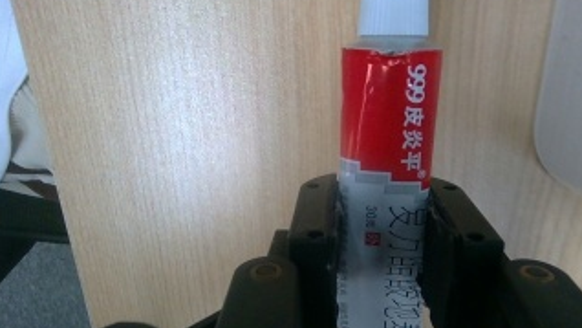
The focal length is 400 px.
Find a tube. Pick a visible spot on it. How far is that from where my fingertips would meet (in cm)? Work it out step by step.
Where the fingertips would meet: at (369, 215), depth ≈ 11.2 cm
Tube: at (390, 63), depth ≈ 8.1 cm
Ahead = object depth - fingertip depth = 8.1 - 11.2 = -3.1 cm
Right of the fingertips ≈ 0.2 cm
Down from the fingertips ≈ -3.3 cm
Straight-line distance = √(ahead² + right² + down²) = √((-3.1)² + 0.2² + (-3.3)²) = 4.5 cm
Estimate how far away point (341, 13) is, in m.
0.132
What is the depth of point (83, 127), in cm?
13.9
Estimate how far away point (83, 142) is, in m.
0.140
